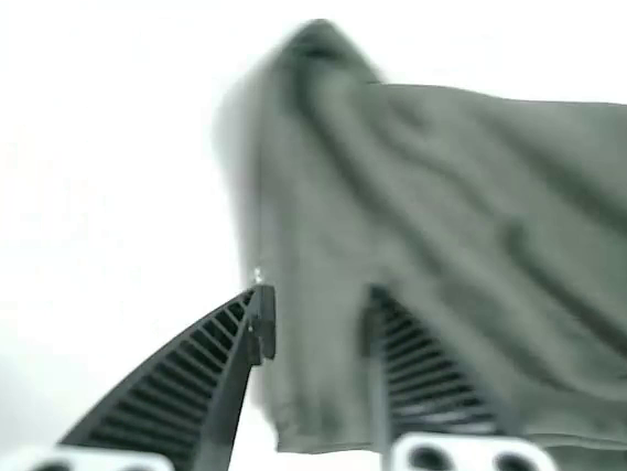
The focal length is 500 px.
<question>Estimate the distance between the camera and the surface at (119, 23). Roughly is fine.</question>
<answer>17 cm</answer>
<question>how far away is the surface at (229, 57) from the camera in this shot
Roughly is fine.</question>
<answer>17 cm</answer>
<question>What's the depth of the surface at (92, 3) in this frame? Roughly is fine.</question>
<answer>17 cm</answer>
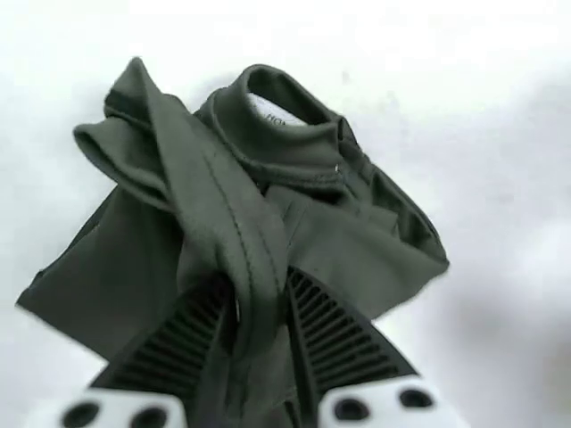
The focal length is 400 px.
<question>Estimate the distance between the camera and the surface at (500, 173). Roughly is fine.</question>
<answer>19 cm</answer>
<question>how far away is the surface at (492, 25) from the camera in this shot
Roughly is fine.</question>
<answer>17 cm</answer>
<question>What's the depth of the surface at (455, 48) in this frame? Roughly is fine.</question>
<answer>17 cm</answer>
